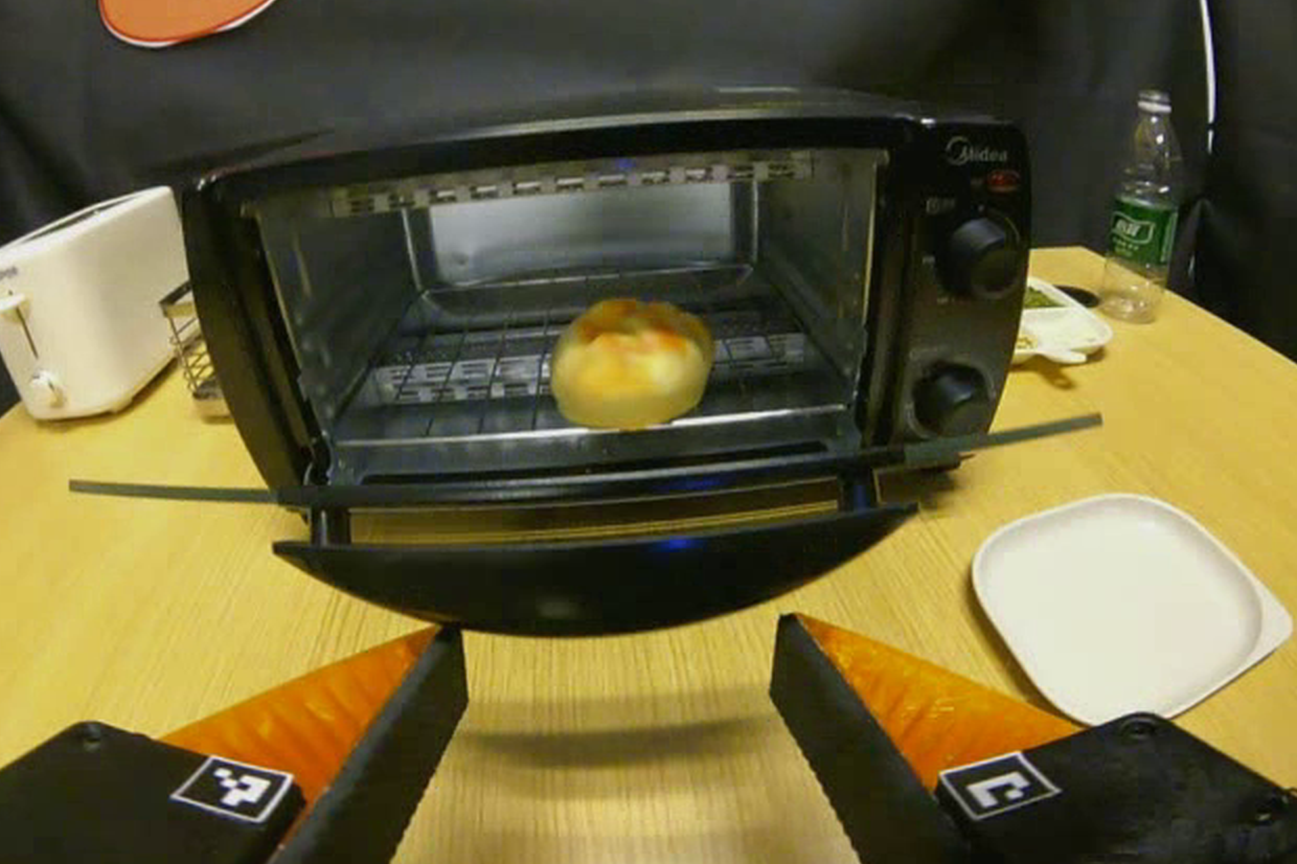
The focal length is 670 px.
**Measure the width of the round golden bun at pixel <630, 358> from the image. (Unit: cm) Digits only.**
6.1

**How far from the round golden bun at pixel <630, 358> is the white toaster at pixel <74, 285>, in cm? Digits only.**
39.8

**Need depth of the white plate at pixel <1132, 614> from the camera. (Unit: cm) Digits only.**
19.7

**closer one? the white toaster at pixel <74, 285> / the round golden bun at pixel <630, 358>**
round golden bun

